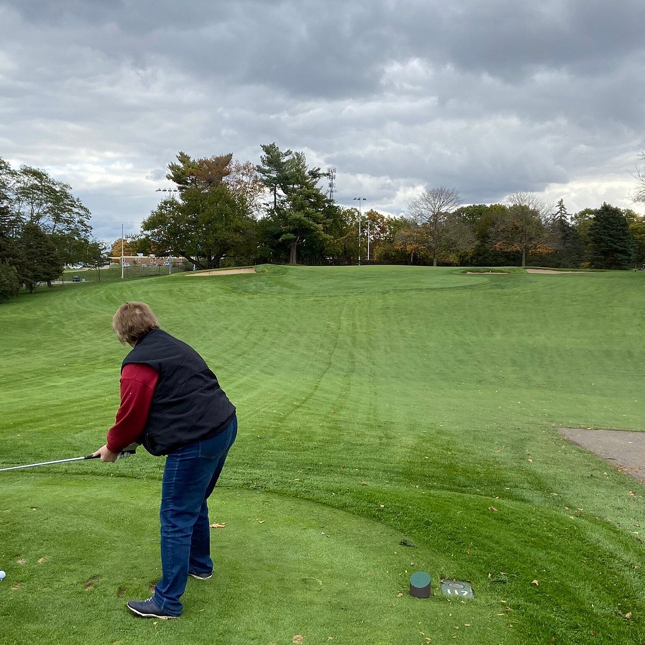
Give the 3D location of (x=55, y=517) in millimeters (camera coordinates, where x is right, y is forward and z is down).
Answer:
(-2380, 4699, 1739)

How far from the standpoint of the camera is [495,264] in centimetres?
7194

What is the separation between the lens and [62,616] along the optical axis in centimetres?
322

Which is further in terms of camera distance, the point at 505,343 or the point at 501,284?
the point at 501,284

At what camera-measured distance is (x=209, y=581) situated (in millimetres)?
3887

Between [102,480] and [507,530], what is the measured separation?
4752 mm

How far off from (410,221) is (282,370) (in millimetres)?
54593

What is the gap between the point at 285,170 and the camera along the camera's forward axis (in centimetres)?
7238

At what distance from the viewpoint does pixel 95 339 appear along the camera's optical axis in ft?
77.5

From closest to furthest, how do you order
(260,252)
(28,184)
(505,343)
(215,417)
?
1. (215,417)
2. (505,343)
3. (28,184)
4. (260,252)

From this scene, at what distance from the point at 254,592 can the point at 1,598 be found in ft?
5.33

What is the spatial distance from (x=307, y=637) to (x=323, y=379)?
524 inches

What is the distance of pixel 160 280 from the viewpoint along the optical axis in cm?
4041

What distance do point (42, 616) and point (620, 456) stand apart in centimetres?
926

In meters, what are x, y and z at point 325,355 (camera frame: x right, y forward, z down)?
(0.14, 21.09, 1.30)

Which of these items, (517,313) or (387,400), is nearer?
(387,400)

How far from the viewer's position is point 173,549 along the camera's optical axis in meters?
3.50

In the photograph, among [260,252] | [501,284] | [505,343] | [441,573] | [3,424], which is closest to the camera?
[441,573]

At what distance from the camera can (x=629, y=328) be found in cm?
2411

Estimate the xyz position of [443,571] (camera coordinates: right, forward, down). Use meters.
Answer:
(1.04, 4.53, 2.13)

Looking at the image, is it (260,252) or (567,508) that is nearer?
(567,508)

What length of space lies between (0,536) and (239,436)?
498 cm

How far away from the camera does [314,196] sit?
67.2 meters
